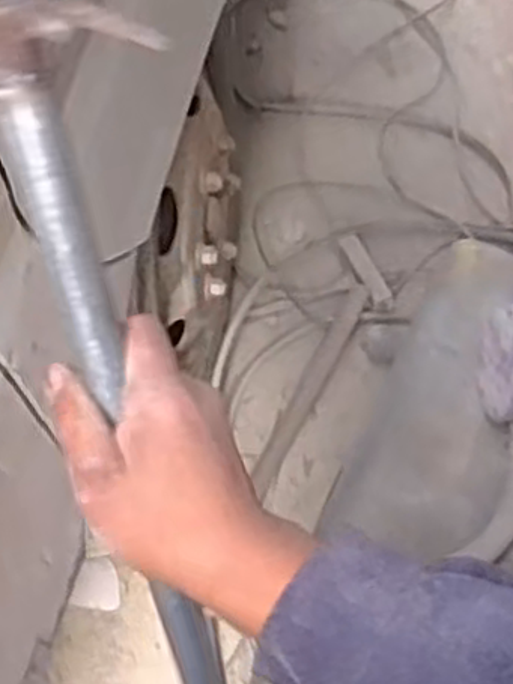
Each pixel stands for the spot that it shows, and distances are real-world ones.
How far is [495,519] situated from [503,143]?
0.885 m

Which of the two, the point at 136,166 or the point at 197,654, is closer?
the point at 197,654

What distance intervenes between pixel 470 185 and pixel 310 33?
41.5cm

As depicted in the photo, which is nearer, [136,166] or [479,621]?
[479,621]

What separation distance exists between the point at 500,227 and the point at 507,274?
43.7 cm

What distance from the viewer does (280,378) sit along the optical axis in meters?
1.652

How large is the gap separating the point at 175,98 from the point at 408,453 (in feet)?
1.888

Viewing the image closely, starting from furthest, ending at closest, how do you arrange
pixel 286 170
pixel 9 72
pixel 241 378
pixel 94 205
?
pixel 286 170 > pixel 241 378 > pixel 94 205 > pixel 9 72

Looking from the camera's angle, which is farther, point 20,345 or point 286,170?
point 286,170

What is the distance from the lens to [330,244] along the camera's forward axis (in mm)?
1679

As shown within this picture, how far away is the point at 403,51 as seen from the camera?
74.30 inches

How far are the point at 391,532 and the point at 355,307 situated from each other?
0.494 m

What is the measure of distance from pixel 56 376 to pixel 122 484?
0.226ft

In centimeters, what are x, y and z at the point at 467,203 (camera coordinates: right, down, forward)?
(36.7, -24.0, 179.0)

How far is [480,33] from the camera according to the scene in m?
1.908

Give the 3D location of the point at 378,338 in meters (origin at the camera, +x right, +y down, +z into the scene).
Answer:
(0.193, -0.004, 1.609)

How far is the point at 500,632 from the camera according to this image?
0.448 meters

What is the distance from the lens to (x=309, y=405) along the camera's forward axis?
5.481 feet

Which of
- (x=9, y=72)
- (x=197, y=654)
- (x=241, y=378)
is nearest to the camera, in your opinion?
(x=9, y=72)

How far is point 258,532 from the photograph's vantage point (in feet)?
1.570

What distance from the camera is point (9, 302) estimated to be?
2.081 feet

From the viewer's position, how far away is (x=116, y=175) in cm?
82.2

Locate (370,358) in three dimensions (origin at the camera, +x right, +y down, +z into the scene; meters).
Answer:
(0.187, 0.028, 1.655)
